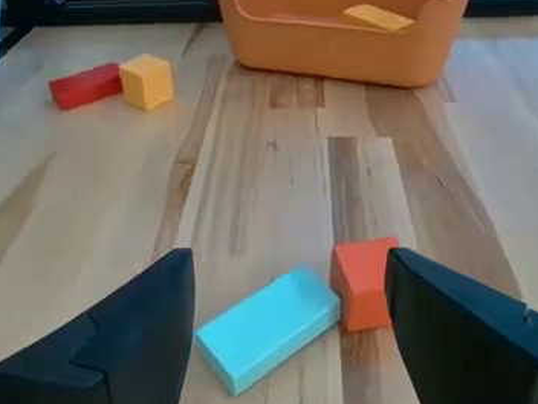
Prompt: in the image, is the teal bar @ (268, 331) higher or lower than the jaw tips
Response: lower

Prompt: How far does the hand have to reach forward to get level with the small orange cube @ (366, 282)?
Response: 8.7 centimeters

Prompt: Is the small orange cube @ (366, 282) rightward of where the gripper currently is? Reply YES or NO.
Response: YES

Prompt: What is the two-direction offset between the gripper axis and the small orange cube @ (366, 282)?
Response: right by 3.9 centimeters, down by 5.7 centimeters

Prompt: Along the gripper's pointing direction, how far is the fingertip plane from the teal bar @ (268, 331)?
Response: 8.0 centimeters

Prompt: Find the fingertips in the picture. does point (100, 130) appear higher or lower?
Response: higher

